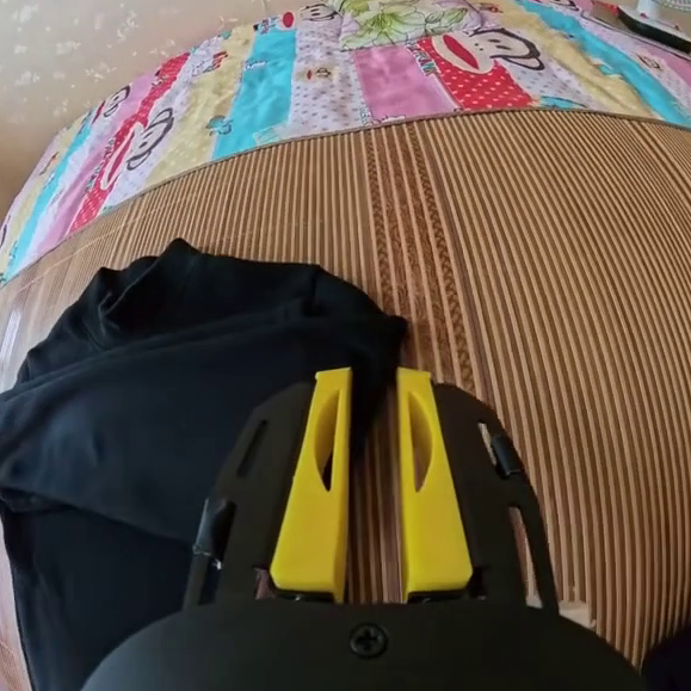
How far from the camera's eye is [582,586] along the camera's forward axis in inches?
7.02

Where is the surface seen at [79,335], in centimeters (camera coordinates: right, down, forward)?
(-35.8, -2.2, 37.2)

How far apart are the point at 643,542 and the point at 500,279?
0.894 ft

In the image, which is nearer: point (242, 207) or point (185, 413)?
point (185, 413)

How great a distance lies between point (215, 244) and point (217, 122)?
0.360 meters

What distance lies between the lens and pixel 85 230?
0.544 meters

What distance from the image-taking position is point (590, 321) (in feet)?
0.849

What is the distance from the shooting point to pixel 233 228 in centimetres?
40.7

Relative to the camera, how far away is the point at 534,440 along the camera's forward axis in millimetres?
236

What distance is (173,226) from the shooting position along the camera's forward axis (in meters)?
0.447

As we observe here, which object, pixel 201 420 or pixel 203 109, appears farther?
pixel 203 109

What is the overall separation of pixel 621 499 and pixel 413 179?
1.294 ft

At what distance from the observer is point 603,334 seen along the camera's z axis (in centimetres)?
25.1

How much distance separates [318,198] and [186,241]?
7.35 inches

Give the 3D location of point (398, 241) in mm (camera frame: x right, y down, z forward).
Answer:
(54, -110, 342)

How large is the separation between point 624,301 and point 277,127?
1.814ft

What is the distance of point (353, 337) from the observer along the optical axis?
11.15 inches

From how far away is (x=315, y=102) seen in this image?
0.514 m

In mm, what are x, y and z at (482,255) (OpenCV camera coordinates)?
(135, -91, 313)

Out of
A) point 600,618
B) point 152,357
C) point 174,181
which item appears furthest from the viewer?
point 174,181

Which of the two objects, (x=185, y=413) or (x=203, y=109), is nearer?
(x=185, y=413)

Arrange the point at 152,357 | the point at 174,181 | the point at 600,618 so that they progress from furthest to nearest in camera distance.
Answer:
the point at 174,181 > the point at 152,357 > the point at 600,618

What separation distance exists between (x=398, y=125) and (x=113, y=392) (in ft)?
1.638
